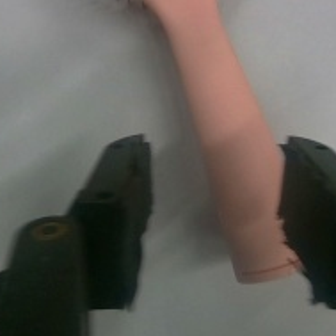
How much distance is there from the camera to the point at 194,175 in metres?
0.155

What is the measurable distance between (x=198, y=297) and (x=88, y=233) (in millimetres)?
93

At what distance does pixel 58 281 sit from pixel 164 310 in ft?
0.339

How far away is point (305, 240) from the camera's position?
8.8cm

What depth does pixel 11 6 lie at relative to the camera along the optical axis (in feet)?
0.512

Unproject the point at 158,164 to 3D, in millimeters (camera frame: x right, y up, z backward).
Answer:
(-3, 1, -155)

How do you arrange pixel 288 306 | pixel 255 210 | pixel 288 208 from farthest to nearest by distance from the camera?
1. pixel 288 306
2. pixel 255 210
3. pixel 288 208

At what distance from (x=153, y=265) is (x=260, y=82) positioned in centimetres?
8.5

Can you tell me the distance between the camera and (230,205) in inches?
4.89

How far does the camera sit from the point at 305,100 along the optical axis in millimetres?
154

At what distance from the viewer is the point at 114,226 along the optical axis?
0.246 feet

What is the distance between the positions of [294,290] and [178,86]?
9.4 cm

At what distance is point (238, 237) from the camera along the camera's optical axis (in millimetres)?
123

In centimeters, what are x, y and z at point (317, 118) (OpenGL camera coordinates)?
(6.1, 2.0, -15.4)

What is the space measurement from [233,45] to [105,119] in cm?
6.0

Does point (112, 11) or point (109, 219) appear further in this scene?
point (112, 11)

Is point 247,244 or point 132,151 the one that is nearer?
point 132,151

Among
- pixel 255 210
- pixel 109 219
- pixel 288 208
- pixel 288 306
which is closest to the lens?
pixel 109 219

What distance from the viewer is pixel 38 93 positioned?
0.156 m

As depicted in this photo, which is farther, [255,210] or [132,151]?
[255,210]

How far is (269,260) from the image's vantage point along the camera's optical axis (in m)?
0.119

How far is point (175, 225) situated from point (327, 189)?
3.36 inches

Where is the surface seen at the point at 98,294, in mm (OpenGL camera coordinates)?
(-14, -25, -78)
